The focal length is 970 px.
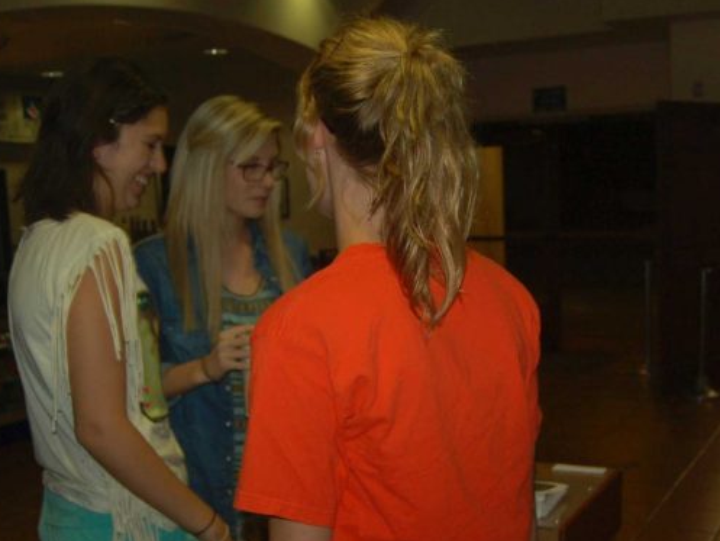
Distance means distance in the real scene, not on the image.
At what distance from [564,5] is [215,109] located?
6690 mm

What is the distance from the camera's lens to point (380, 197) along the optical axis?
3.74ft

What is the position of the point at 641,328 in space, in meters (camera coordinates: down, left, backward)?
(0.63, -3.07, -10.48)

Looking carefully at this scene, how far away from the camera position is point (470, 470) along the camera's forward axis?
1170mm

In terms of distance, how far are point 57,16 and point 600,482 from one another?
5.07 m

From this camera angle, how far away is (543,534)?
1865 millimetres

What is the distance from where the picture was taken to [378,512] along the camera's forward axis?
3.71 feet

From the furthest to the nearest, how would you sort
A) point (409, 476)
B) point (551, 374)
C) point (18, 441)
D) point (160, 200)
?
point (160, 200), point (551, 374), point (18, 441), point (409, 476)

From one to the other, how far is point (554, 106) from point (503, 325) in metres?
8.19

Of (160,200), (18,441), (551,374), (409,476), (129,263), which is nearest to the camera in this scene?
(409,476)

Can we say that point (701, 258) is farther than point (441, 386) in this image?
Yes

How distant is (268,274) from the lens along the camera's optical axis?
224cm

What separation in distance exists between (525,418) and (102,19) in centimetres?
592

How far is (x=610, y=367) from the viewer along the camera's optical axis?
26.9 feet

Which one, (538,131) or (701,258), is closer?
(701,258)

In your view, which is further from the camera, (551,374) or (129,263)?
(551,374)

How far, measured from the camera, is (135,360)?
1.58 metres

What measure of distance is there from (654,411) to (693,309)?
0.96m

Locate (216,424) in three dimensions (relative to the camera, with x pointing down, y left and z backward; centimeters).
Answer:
(34, 32, -213)

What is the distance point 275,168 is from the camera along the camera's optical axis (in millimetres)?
2188

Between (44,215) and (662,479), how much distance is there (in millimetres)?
4148

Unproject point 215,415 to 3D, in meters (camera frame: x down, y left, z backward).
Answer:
(0.32, 0.32, -2.13)

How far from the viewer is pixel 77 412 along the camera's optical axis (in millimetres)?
1484
